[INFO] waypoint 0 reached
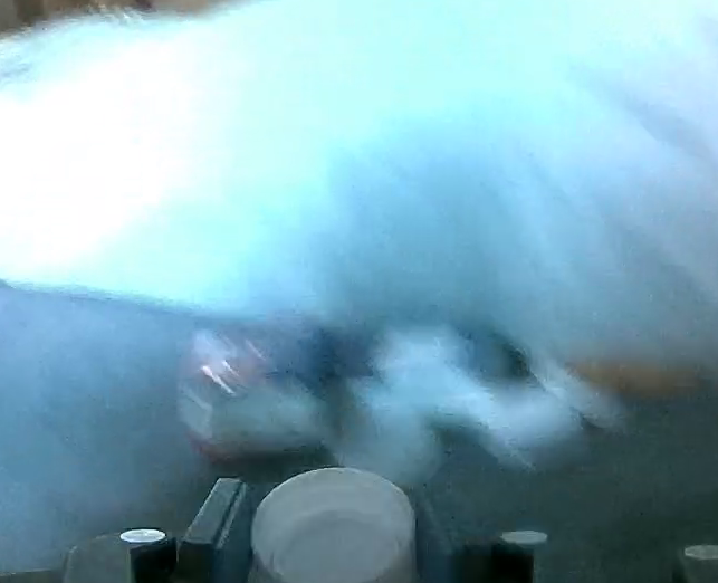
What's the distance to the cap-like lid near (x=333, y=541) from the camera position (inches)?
about 5.1 inches

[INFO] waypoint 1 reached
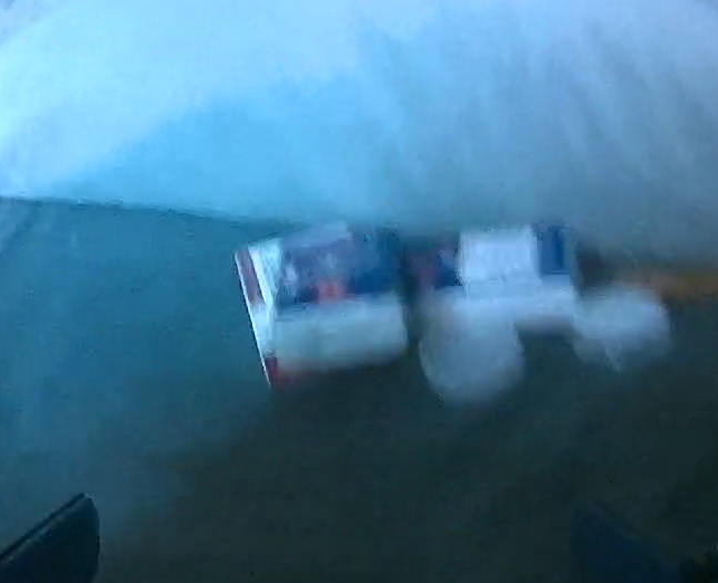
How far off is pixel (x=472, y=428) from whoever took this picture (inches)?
about 11.3 inches

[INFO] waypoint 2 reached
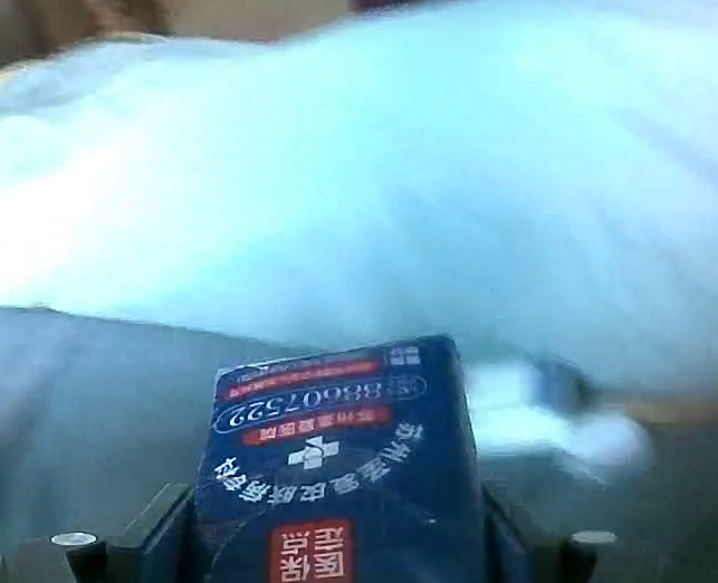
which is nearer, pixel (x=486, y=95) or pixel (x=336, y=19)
pixel (x=486, y=95)

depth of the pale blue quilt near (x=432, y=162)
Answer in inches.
about 18.3 inches

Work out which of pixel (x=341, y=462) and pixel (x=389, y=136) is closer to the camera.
pixel (x=341, y=462)

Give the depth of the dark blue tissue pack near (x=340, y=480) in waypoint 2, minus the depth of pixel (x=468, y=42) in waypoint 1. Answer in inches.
-10.4 inches

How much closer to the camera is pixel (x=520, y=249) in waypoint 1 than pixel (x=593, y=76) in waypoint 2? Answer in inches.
2.8 inches

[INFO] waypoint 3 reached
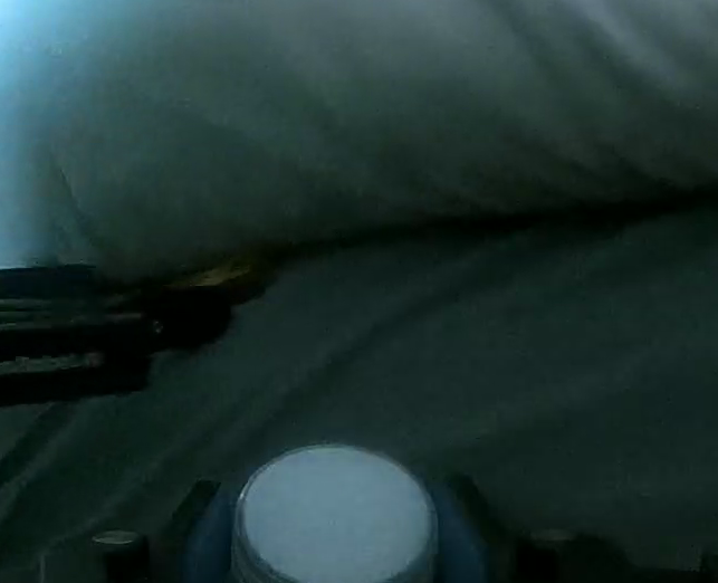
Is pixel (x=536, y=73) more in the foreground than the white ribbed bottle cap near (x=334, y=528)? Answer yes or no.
no

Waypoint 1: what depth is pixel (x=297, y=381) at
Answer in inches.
about 13.1 inches

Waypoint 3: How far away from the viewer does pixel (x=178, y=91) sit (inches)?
about 11.2 inches

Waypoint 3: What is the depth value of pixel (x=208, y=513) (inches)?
about 4.6 inches

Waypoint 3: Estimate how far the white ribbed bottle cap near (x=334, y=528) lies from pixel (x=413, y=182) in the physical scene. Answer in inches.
about 5.7 inches

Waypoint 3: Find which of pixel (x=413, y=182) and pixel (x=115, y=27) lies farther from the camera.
pixel (x=115, y=27)

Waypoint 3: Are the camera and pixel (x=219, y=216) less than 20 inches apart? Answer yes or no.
yes

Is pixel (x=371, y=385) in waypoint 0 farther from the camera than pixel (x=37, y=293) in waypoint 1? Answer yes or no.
no

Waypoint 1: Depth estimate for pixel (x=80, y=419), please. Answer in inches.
about 13.5 inches

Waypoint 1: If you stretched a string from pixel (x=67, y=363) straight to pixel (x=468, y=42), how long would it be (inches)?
about 9.8 inches

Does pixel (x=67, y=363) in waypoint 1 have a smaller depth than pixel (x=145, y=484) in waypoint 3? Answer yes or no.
no

